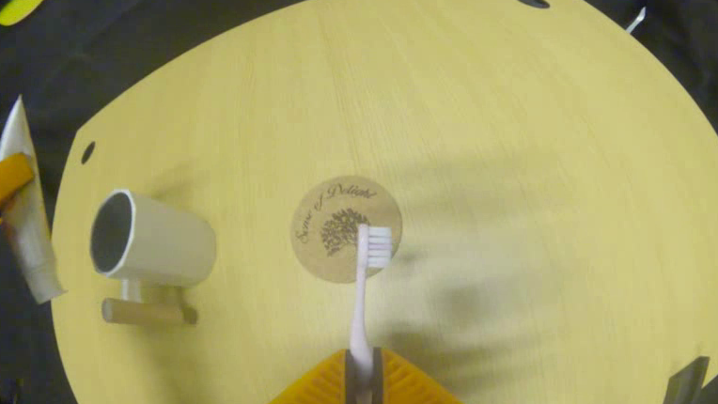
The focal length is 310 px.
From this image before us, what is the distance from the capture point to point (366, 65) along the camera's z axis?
0.345 meters

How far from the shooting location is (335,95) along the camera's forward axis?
1.105 feet

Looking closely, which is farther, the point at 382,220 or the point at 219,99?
the point at 219,99

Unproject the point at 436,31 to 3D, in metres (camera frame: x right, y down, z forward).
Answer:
(0.100, -0.259, 0.342)

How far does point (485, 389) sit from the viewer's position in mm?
177

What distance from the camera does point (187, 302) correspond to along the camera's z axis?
0.273m

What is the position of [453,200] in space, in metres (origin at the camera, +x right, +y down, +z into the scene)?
(0.077, -0.003, 0.246)

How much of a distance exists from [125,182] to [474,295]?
51.8cm

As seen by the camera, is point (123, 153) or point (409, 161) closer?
point (409, 161)

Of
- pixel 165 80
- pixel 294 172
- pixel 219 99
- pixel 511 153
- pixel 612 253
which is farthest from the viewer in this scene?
pixel 165 80

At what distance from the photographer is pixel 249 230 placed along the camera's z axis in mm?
282

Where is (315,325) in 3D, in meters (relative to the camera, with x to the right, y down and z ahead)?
(-0.035, 0.110, 0.227)

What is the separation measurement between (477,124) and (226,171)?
0.270m

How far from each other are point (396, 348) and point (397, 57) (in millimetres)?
349

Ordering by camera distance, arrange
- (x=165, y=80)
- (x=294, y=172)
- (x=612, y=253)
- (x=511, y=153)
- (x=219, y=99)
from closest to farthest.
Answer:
(x=612, y=253) → (x=511, y=153) → (x=294, y=172) → (x=219, y=99) → (x=165, y=80)

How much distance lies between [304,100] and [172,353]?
36.0cm

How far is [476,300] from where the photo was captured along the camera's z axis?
0.208 m

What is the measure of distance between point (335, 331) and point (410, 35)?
1.303 feet

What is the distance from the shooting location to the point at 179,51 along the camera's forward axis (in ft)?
1.688

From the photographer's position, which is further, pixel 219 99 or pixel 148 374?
pixel 219 99

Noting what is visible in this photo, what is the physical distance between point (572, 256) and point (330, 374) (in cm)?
20.6

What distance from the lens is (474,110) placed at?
27.7 cm

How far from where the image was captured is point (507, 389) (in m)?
0.172
